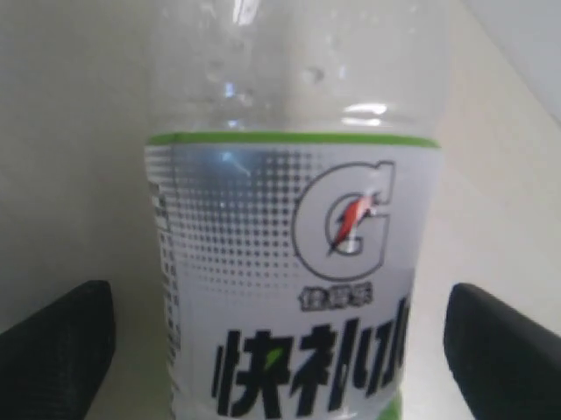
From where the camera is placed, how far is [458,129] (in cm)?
19.2

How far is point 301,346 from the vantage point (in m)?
0.08

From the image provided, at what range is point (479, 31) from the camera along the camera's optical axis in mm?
186

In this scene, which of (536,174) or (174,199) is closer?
(174,199)

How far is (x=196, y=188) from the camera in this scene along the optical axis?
0.08 m

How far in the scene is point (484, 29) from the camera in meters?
0.19

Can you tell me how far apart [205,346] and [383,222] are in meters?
0.04

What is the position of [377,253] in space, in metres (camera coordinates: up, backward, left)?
(-0.012, -0.084, -0.019)

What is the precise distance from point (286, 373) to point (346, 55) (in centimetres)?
12.0

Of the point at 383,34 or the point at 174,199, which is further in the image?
the point at 383,34

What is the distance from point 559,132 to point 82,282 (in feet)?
0.74

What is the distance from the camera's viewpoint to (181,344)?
0.302ft

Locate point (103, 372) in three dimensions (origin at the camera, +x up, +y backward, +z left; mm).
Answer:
(-39, -94, 38)

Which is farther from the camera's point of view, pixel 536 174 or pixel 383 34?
pixel 536 174

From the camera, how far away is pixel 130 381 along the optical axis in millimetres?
141

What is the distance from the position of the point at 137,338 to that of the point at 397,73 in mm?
136

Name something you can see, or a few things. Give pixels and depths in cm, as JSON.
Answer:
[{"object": "bottle", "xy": [280, 263], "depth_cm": 7.9}]

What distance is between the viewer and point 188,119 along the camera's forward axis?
139mm
